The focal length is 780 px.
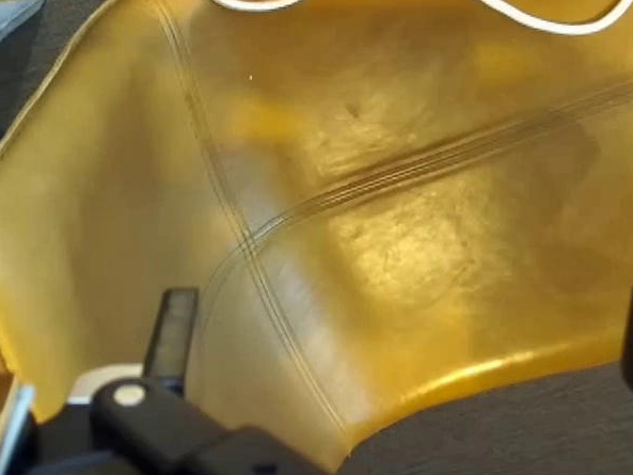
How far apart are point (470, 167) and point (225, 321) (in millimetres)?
217

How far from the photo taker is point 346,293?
0.631m

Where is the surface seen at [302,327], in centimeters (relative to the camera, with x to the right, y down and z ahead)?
(-1.2, 7.2, 62.9)

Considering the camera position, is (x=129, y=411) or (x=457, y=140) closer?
(x=129, y=411)

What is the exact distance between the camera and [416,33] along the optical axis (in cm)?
54.7

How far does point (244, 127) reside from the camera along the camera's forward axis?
55.7 cm

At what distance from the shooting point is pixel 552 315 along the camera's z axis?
0.657 metres

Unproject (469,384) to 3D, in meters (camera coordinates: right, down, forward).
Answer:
(0.130, 0.126, 0.678)

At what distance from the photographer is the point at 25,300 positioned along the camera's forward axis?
311mm

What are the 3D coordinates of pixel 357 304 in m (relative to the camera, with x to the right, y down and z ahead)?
(0.032, 0.055, 0.637)

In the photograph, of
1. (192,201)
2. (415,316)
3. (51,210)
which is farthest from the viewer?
(415,316)

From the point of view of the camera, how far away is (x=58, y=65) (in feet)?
1.357

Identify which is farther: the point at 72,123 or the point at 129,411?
the point at 72,123

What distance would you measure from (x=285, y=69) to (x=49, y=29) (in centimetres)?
79.0

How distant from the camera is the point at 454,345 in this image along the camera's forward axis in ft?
2.166

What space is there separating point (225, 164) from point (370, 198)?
0.381ft

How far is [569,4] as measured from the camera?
548 millimetres

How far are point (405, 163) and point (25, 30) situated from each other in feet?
2.753

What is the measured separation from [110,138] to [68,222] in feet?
0.264

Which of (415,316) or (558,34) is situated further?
(415,316)

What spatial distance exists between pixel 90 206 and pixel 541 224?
1.227ft

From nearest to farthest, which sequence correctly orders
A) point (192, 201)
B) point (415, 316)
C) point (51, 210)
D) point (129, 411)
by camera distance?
point (129, 411) < point (51, 210) < point (192, 201) < point (415, 316)

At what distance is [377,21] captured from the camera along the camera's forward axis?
21.25 inches
